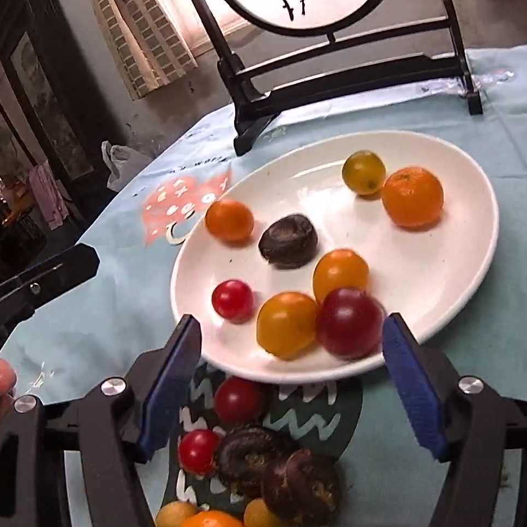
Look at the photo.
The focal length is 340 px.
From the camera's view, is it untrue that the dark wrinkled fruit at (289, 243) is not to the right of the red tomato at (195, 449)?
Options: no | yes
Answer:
yes
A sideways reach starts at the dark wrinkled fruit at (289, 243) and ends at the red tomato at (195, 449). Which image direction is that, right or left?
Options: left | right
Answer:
left
